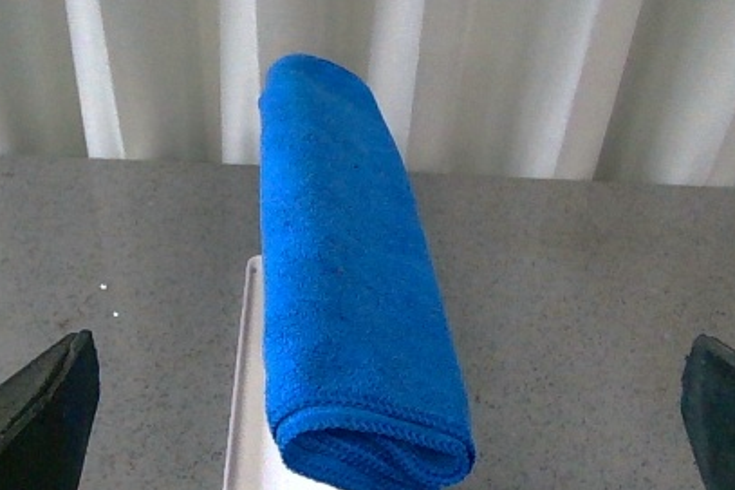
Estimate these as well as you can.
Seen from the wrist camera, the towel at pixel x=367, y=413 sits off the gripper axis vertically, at 14.0 cm down.
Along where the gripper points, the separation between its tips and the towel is 12.8 cm.
